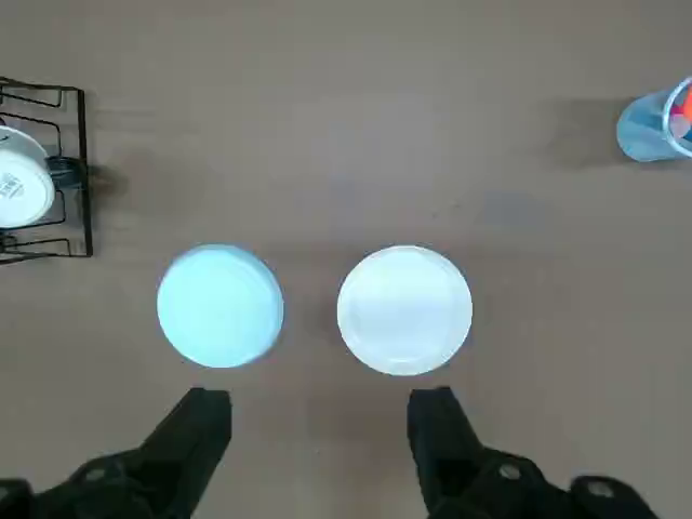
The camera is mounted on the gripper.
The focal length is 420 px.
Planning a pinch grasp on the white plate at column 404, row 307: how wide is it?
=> I'd say 18.5 centimeters.
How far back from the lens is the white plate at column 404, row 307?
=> Somewhere near 58.8 centimeters.
